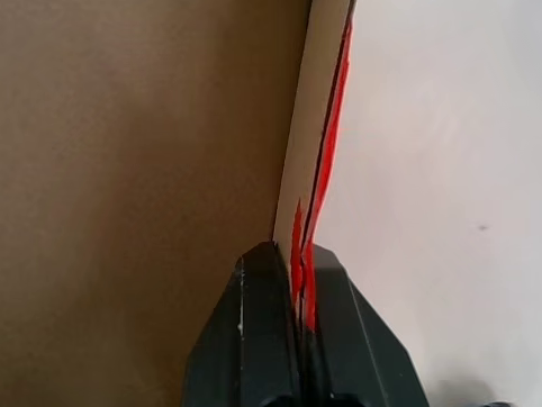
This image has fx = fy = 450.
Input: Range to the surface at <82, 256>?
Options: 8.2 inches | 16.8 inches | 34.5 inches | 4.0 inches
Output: 4.0 inches
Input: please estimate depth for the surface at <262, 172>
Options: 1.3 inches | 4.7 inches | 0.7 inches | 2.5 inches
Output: 4.7 inches
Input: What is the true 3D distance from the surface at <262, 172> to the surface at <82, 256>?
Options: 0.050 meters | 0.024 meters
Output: 0.050 meters
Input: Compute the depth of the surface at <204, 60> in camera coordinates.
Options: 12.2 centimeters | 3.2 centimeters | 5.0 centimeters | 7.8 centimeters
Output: 12.2 centimeters
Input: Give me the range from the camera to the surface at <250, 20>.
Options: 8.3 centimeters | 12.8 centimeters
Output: 12.8 centimeters
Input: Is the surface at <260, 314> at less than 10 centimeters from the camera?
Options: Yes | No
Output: Yes
